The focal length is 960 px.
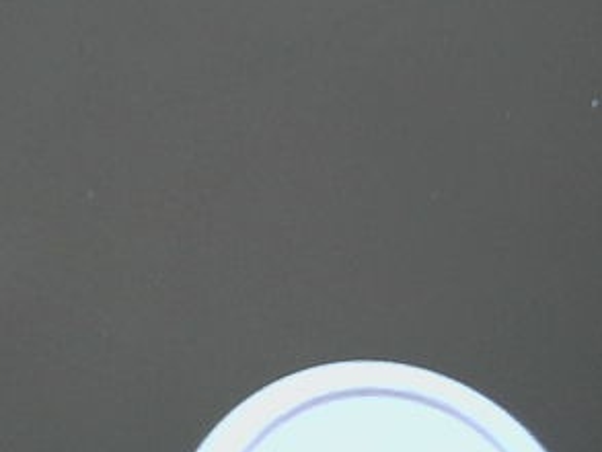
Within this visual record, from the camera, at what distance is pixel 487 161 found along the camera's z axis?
0.388m

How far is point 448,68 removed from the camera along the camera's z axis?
15.58 inches

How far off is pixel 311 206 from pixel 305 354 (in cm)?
6.1

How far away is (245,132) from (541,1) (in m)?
0.136

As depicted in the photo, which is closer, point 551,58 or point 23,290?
point 551,58

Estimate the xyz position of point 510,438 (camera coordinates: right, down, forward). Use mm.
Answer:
(25, 25, 114)

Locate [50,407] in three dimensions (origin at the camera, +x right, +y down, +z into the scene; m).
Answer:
(-0.110, 0.079, 0.424)

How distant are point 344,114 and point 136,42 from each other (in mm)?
104

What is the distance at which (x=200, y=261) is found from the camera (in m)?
0.414

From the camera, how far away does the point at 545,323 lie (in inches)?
14.79

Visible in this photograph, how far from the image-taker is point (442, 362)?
0.384 m

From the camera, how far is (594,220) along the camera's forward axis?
14.76 inches

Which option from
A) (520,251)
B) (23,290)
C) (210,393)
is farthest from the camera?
(23,290)

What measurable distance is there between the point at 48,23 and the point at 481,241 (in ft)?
0.739

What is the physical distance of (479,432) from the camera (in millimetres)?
105

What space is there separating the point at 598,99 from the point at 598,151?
21mm

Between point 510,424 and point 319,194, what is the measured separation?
28.3cm

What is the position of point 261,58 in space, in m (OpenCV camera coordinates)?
(-0.017, -0.074, 0.417)

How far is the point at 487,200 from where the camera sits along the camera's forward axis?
1.267ft

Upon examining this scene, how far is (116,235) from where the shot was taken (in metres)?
0.425

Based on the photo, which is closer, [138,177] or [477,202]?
[477,202]

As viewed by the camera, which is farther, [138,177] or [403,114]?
[138,177]

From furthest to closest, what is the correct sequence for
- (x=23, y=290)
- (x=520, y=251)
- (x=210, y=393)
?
(x=23, y=290), (x=210, y=393), (x=520, y=251)
